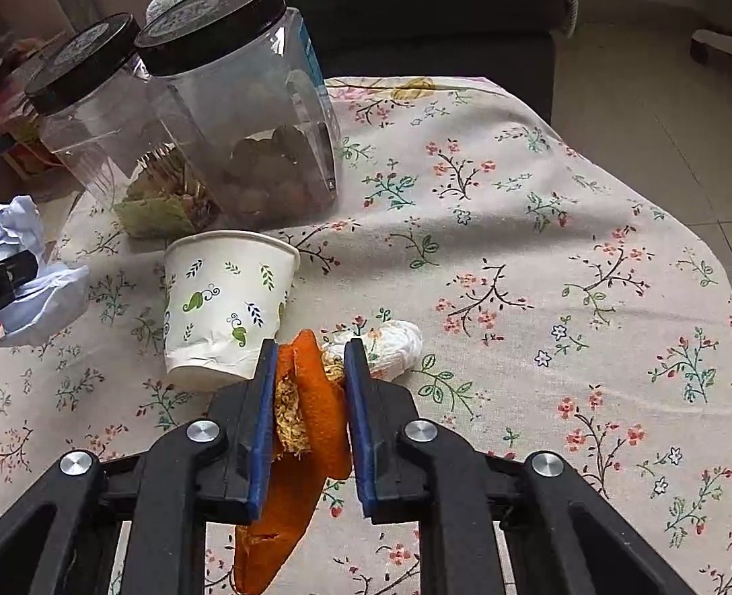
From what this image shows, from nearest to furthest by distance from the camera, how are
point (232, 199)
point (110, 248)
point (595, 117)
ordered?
point (232, 199) → point (110, 248) → point (595, 117)

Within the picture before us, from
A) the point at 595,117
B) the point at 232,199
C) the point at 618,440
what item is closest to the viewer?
the point at 618,440

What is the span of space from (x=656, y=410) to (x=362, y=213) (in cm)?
22.6

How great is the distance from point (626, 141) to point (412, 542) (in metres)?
0.751

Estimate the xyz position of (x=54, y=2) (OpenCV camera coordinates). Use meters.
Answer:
(-0.855, -0.812, 0.688)

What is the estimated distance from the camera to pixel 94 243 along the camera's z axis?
32.1 cm

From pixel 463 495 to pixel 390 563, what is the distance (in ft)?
0.461

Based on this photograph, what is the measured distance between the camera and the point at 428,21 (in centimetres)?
41.4

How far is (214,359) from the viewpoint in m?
0.189

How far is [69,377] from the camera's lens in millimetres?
251

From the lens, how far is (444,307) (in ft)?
0.774

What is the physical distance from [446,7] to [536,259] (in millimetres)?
344

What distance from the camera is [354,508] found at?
0.618 ft

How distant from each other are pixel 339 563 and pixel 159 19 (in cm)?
32.5

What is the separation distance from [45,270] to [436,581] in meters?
0.248

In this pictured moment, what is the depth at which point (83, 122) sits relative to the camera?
0.197 meters

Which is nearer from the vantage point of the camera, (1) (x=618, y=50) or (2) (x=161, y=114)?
(2) (x=161, y=114)

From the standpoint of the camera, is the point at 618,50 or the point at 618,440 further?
the point at 618,50

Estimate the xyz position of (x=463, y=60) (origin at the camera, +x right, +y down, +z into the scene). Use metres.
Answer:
(0.133, -0.296, 0.461)

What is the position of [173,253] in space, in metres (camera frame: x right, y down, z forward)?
(-0.112, -0.024, 0.224)

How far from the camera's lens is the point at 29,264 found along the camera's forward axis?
18.0 cm

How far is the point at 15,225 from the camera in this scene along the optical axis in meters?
0.178

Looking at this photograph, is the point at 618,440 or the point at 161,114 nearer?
the point at 618,440
